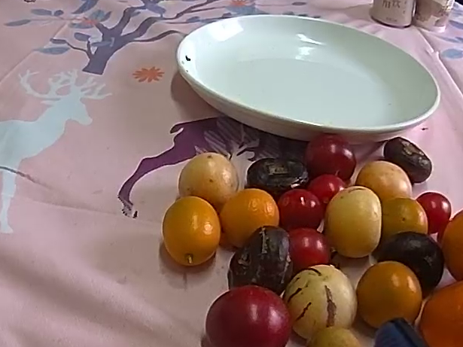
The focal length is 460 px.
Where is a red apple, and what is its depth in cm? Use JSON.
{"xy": [249, 318], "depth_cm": 20.8}
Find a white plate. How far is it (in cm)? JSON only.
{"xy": [278, 73], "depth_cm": 46.2}
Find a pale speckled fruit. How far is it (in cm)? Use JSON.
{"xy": [354, 212], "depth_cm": 26.1}
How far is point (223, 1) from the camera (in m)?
0.677
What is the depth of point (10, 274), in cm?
26.5
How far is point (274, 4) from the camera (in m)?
0.662
